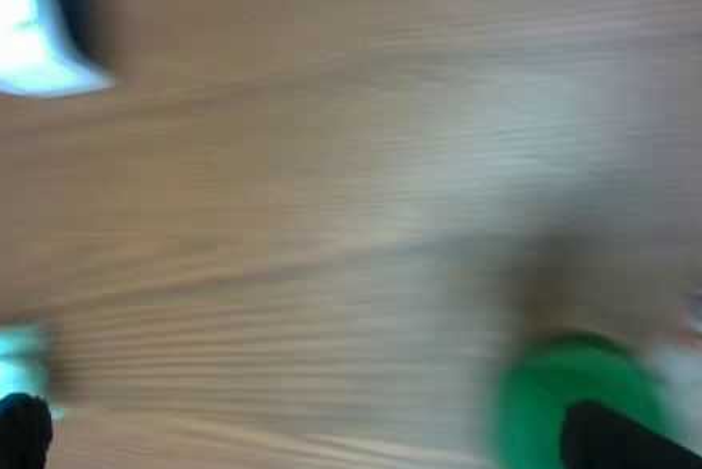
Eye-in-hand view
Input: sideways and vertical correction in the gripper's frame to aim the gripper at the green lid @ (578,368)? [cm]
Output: Right by 9.8cm and down by 5.5cm.
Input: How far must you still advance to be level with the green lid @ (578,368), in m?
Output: 0.083m.
